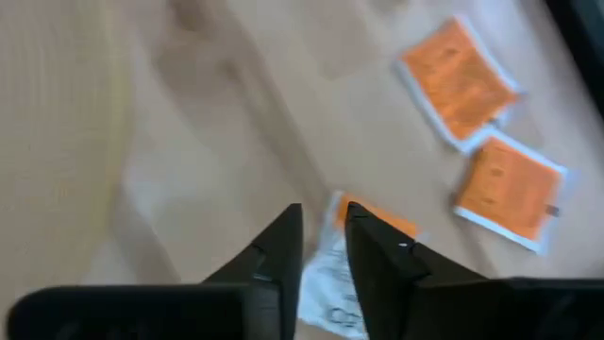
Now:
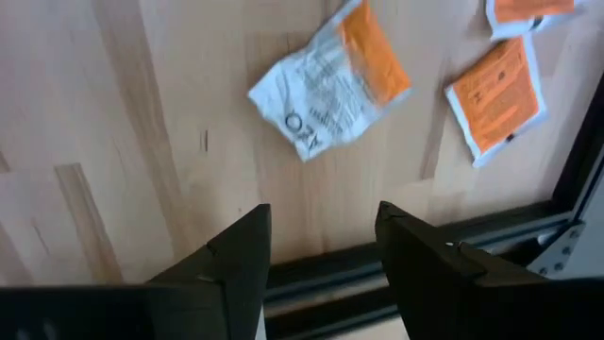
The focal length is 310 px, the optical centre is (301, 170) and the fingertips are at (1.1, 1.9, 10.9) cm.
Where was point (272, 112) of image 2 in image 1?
[313, 316]
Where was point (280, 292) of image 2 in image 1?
out of view
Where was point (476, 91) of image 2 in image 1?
[484, 197]
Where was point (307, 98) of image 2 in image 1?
[339, 286]
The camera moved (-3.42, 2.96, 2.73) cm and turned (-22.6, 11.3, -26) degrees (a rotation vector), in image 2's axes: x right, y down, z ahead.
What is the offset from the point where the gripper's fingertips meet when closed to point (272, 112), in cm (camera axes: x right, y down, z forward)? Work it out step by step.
In image 1: (313, 316)
Lens distortion: small
Corrected for the turn = (313, 316) rotated by (22.6, -11.3, 26) degrees = (220, 168)
Disparity in y = 168 - 112 = 56 px
Pixels from centre = 168 - 170 = -2 px
Depth = (focal length * move down - pixels from centre * move ahead) / disparity = (310 * 2.96 - (-2) * 2.73) / 56 = (917.6 - (-5.46)) / 56 = 923.06 / 56 = 16.5 cm
Right of the camera = (x - centre x) * depth / focal length = (272 - 301) * 16.5 / 310 = -1.5 cm
Down from the camera = (y - centre y) * depth / focal length = (112 - 170) * 16.5 / 310 = -3.1 cm
From the fingertips = (right, down, depth) - fingertips = (-1.5, -3.1, 16.5) - (1.1, 1.9, 10.9) = (-2.6, -5.0, 5.6) cm
Between the fingers? no
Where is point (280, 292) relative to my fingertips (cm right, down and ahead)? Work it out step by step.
In image 1: out of view, so can't triangulate
Depth ~ 21.8 cm
Right of the camera = (x - centre x) * depth / focal length = (280 - 301) * 21.8 / 310 = -1.5 cm
Down from the camera = (y - centre y) * depth / focal length = (292 - 170) * 21.8 / 310 = 8.6 cm
From the fingertips = (right, down, depth) - fingertips = (-1.5, 8.6, 21.8) - (1.1, 1.9, 10.9) = (-2.6, 6.7, 10.9) cm
Between the fingers? no
